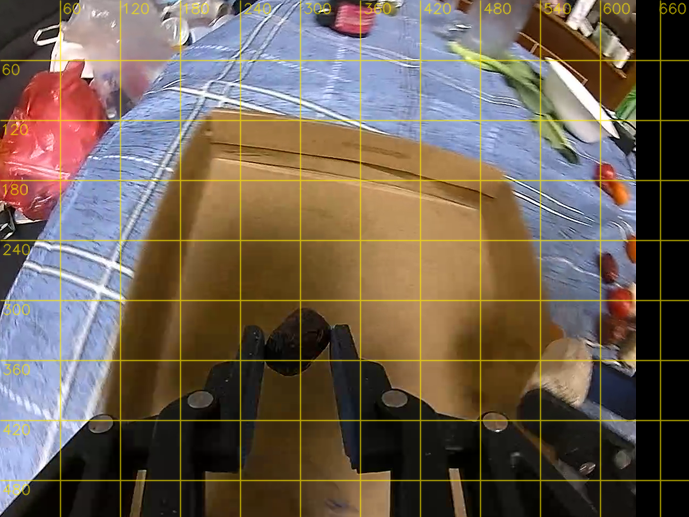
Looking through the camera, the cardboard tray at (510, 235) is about 7.7 in away.
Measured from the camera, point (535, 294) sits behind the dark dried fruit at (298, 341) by 2.1 in.
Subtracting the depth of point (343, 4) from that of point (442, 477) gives -8.9 in.
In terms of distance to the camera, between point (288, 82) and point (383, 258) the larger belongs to point (288, 82).
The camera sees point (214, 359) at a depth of 5.6 in.
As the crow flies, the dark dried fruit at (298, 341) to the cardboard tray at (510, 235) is 6.4 in.
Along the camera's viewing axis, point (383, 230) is 7.8 in out.
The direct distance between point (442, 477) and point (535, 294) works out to 6.2 in.
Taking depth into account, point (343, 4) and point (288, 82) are 5.8 in apart.
